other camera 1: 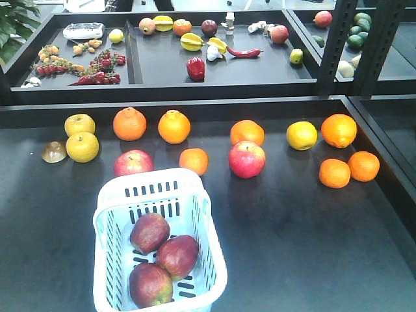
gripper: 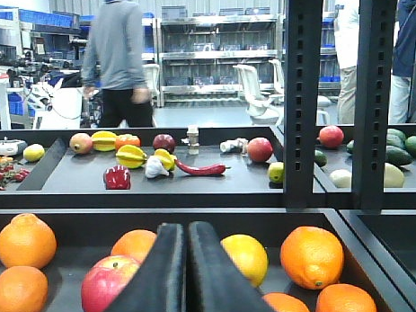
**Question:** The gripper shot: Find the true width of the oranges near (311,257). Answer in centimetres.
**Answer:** about 9.0 centimetres

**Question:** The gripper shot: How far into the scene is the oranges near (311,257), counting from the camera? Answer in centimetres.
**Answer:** about 64.6 centimetres

